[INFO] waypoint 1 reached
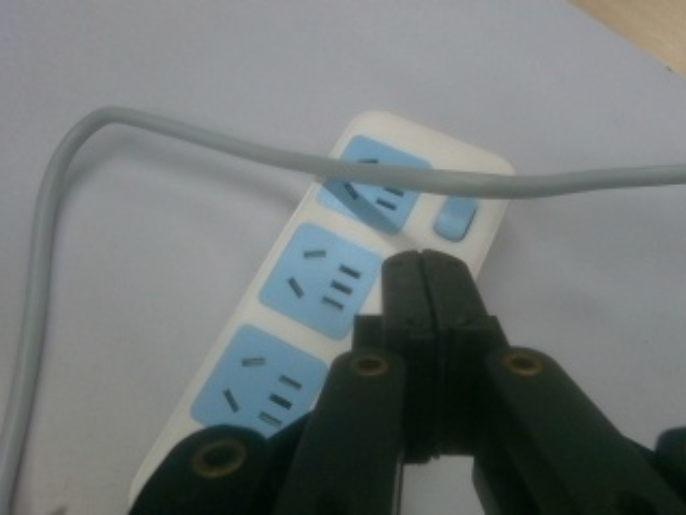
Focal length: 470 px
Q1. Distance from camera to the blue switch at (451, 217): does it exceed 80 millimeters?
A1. Yep

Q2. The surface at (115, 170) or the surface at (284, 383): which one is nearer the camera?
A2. surface at (284, 383)

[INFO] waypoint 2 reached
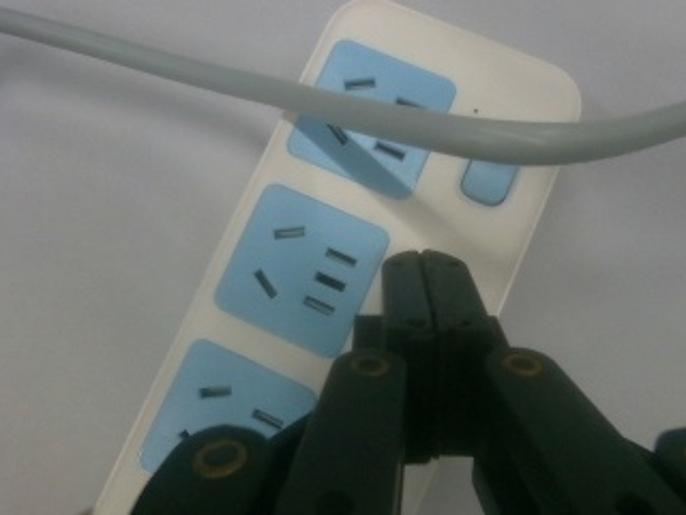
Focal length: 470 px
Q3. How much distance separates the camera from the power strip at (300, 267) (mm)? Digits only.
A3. 115

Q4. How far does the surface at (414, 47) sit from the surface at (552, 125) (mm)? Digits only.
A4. 58

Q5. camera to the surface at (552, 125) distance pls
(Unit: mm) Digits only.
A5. 74

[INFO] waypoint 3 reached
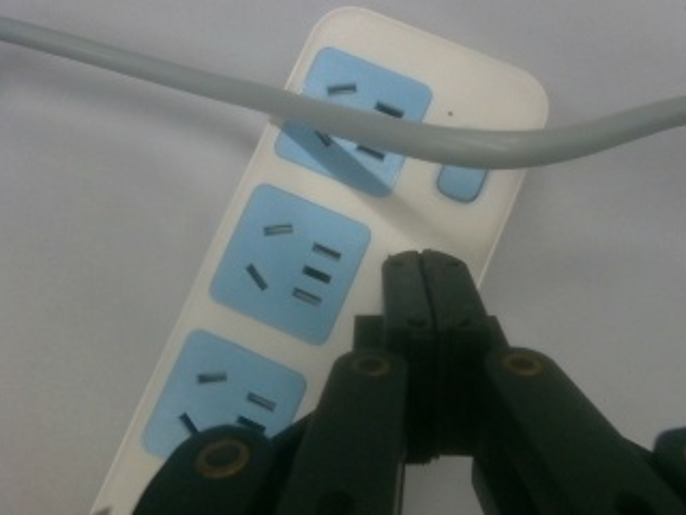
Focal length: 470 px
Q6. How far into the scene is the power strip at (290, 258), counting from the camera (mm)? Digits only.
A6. 125

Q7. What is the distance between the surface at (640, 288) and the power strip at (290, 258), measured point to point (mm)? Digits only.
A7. 112

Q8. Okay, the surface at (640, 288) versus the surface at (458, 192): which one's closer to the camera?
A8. surface at (458, 192)

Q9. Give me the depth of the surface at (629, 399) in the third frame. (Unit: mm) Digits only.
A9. 142

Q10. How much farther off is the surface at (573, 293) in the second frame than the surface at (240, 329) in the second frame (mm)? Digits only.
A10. 21

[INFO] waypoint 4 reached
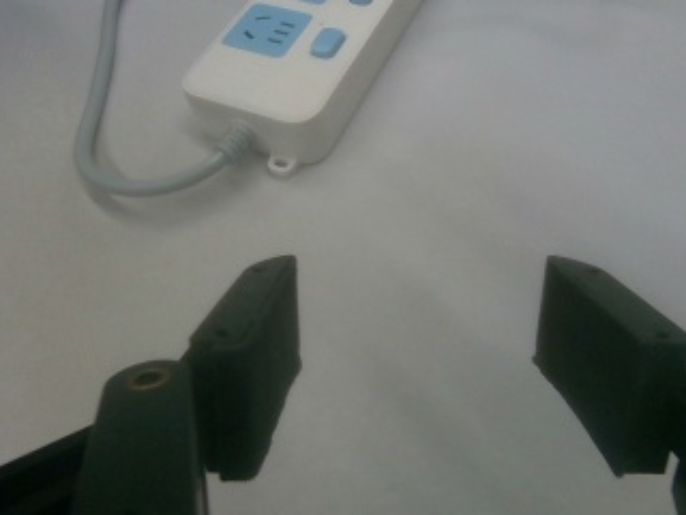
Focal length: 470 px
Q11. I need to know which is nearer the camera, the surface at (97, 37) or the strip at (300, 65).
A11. strip at (300, 65)

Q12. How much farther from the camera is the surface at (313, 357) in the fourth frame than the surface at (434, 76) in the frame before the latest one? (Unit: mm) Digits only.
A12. 53

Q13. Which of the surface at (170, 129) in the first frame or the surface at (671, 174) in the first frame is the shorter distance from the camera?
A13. surface at (671, 174) in the first frame

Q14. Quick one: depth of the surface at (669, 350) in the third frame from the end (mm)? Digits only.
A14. 131

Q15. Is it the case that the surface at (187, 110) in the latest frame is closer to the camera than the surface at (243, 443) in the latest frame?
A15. Nope

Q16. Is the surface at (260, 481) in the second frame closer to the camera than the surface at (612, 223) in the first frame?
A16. Yep

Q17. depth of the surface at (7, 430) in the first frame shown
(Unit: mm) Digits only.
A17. 182

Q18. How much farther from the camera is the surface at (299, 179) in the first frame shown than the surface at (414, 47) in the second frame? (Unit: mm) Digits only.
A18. 91

